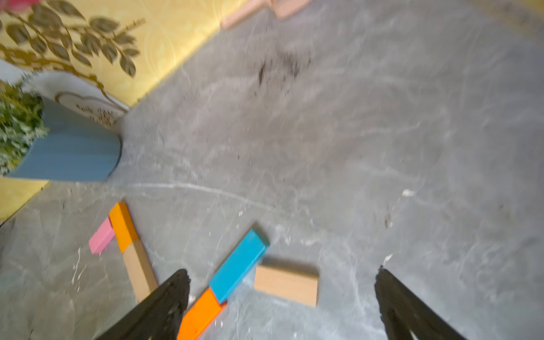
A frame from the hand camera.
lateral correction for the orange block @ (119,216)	left
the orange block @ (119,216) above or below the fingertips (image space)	above
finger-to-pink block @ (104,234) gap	41.4 cm
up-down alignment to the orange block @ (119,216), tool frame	down: 13.4 cm
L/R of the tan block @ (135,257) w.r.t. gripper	left
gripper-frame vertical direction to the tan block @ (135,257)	down
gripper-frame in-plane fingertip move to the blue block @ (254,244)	left: 3.2 cm, down: 9.8 cm
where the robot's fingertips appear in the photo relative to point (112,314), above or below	above
